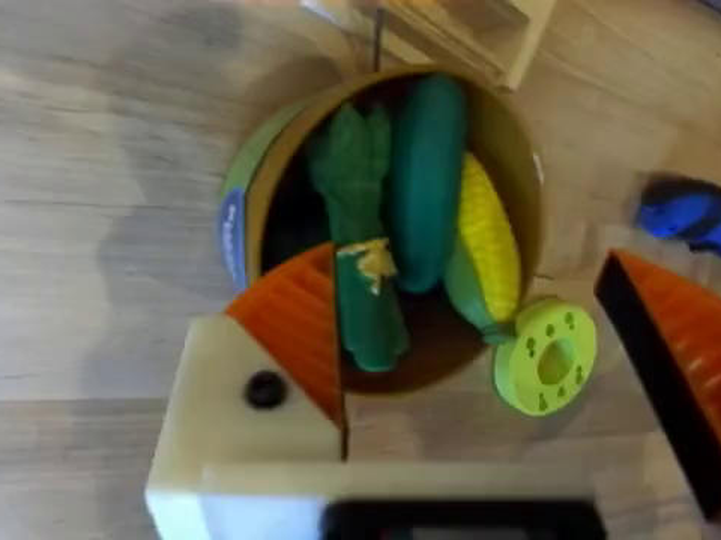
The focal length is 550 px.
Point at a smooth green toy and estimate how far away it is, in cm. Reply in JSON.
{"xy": [433, 117], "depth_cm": 20.4}
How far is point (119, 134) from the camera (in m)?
0.257
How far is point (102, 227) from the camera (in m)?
0.261
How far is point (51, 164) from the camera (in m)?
0.247
